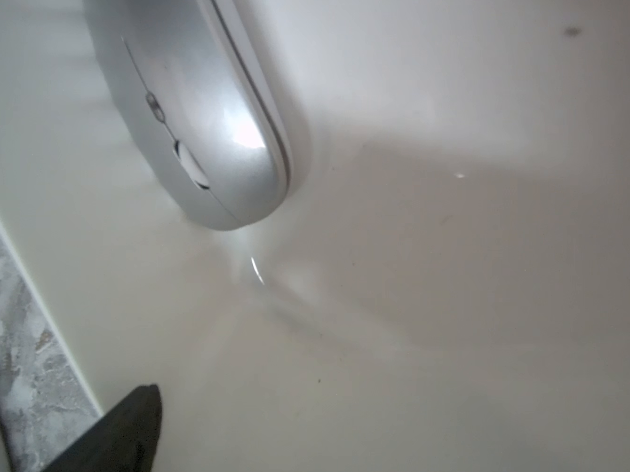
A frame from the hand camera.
finger alignment to the grey mouse = left 1.5 in and up 3.4 in
the grey mouse depth = 3.6 in
